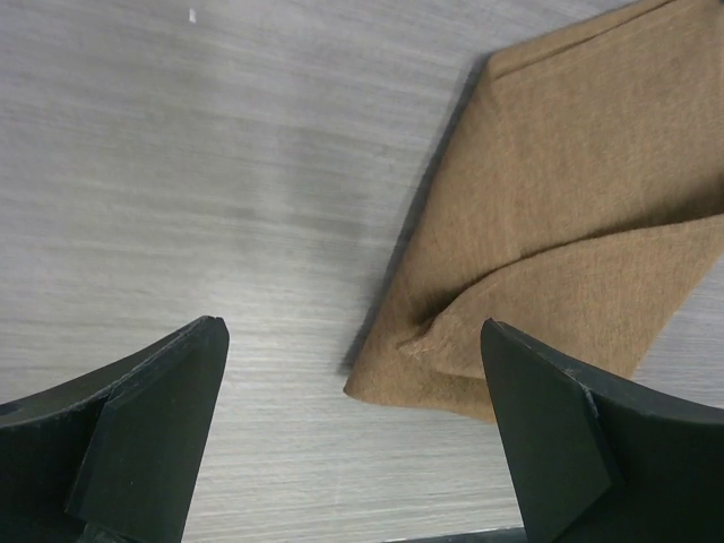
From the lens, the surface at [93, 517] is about 3.0 in away.
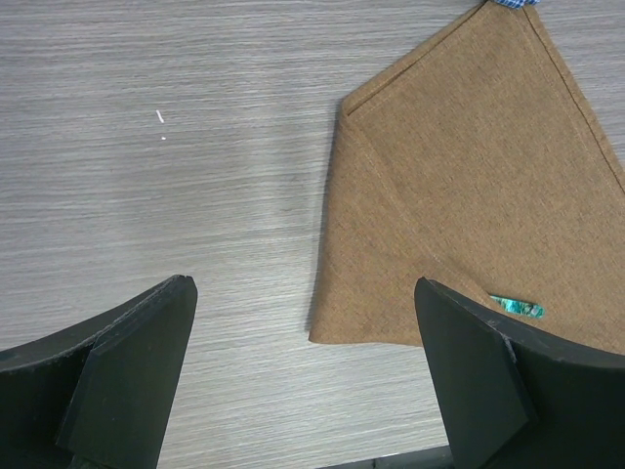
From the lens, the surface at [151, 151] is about 12.4 in away.
